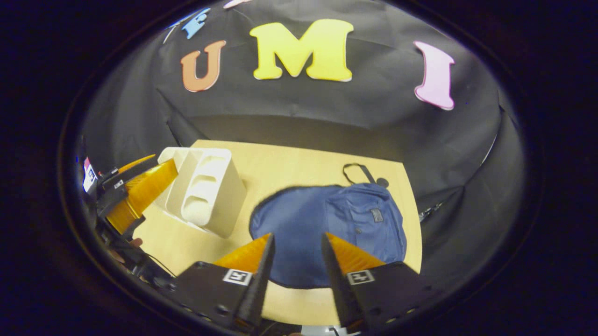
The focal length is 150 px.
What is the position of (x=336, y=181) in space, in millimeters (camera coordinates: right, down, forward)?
(133, 38, 537)

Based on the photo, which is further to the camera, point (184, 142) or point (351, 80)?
point (184, 142)

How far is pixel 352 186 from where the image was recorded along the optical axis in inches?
17.84

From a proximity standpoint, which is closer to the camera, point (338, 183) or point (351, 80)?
point (351, 80)

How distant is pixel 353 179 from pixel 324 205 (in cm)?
19.3

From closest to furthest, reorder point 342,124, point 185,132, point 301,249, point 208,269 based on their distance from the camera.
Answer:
point 208,269 < point 301,249 < point 342,124 < point 185,132

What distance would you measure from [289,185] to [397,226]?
1.266ft

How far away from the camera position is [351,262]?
82 mm

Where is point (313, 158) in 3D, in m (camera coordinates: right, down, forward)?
(0.056, -0.066, 0.627)

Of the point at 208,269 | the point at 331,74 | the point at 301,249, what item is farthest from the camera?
the point at 331,74

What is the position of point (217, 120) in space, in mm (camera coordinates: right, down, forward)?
(-399, -281, 601)

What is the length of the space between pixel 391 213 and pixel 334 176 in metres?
0.259

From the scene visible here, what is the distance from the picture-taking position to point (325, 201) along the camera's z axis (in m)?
0.429

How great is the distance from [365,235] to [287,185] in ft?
1.053

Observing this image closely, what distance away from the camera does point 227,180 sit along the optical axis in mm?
357

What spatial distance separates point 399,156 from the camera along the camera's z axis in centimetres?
55.6

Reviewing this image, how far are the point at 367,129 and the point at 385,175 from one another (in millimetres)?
225

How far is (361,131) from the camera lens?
50.7 centimetres

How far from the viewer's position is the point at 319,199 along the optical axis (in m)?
0.434

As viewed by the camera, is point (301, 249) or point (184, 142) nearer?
point (301, 249)

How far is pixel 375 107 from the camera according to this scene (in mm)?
410

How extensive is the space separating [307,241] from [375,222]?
0.204 meters

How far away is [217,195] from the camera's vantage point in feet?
1.008
